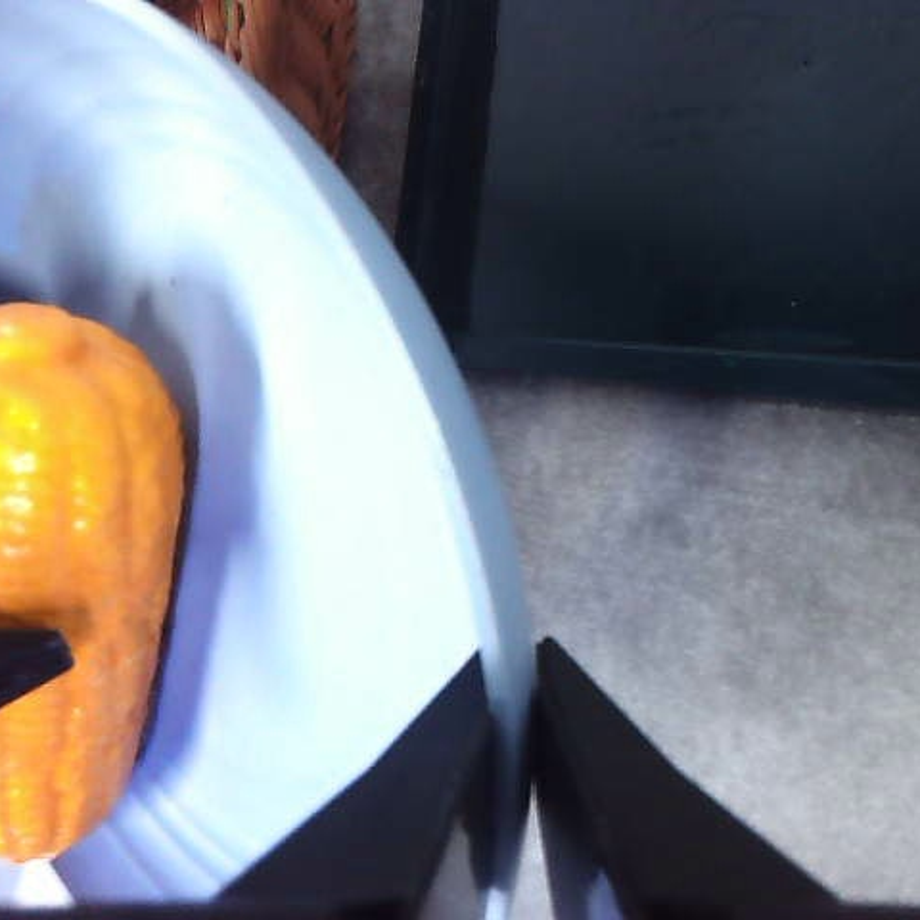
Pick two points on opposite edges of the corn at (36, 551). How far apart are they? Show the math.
True size ≈ 10.4 cm
Edges: (36, 305), (36, 859)
Size in the image = 859 - 305 = 554 px
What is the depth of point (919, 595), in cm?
19.4
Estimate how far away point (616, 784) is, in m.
0.081
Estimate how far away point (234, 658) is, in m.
0.161
